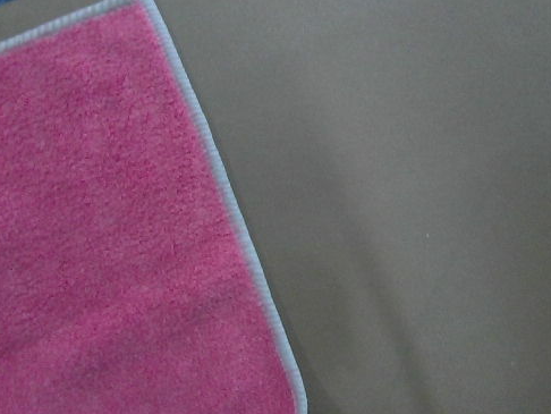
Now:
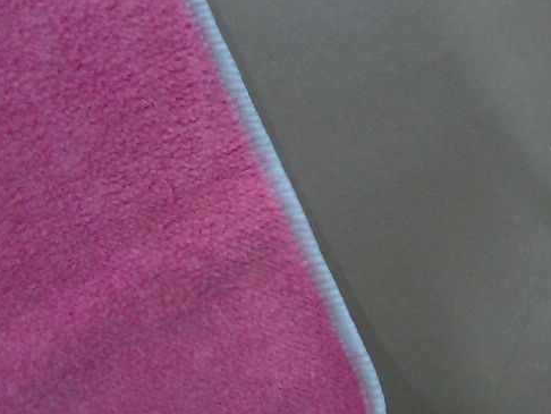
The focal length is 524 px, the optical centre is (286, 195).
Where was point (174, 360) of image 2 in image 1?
[164, 366]
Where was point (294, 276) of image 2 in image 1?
[252, 312]
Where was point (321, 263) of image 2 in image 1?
[271, 304]
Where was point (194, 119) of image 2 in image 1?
[192, 200]
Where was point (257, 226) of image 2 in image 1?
[230, 275]
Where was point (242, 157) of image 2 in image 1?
[222, 227]
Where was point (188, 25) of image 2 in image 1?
[194, 137]
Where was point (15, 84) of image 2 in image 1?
[73, 167]
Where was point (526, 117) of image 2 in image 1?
[413, 214]
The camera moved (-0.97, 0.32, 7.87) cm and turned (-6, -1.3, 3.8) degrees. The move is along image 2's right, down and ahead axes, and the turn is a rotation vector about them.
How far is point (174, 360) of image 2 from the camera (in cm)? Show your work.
In image 1: (164, 366)
Lens distortion: small
With the camera's turn undone = (164, 366) rotated by (6, 1.3, -3.8) degrees = (189, 313)
Disparity in y = 313 - 360 = -47 px
Pixels from centre = 313 - 195 = 118 px
Depth = (focal length * move down - pixels from centre * move ahead) / disparity = (524 * 0.32 - 118 * 7.87) / (-47) = (167.68 - 928.66) / (-47) = -760.98 / (-47) = 16.2 cm
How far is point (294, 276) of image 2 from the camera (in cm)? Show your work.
In image 1: (252, 312)
Lens distortion: small
With the camera's turn undone = (252, 312) rotated by (6, 1.3, -3.8) degrees = (270, 257)
Disparity in x = 270 - 294 = -24 px
Pixels from centre = 270 - 286 = -16 px
Depth = (focal length * move right - pixels from centre * move ahead) / disparity = (524 * (-0.97) - (-16) * 7.87) / (-24) = (-508.28 - (-125.92)) / (-24) = -382.36 / (-24) = 15.9 cm
